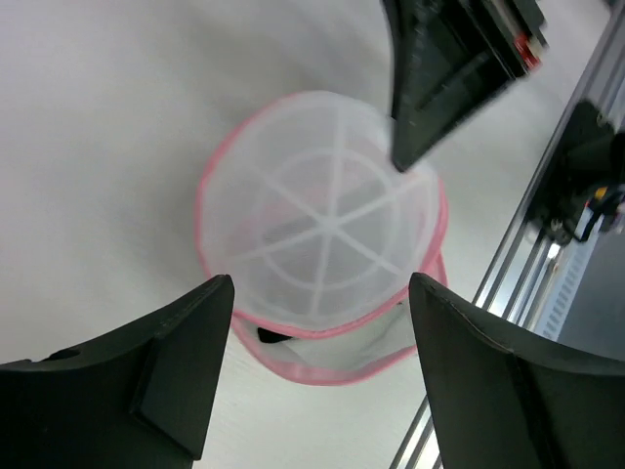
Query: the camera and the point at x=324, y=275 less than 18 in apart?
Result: yes
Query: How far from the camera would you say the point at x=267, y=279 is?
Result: Maybe 9.2 in.
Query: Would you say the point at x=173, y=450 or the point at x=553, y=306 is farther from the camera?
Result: That's the point at x=553, y=306.
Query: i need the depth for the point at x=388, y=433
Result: It's roughly 14.5 in from the lens.
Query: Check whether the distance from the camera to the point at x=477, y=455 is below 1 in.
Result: no
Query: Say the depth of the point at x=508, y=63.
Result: Approximately 8.5 in.
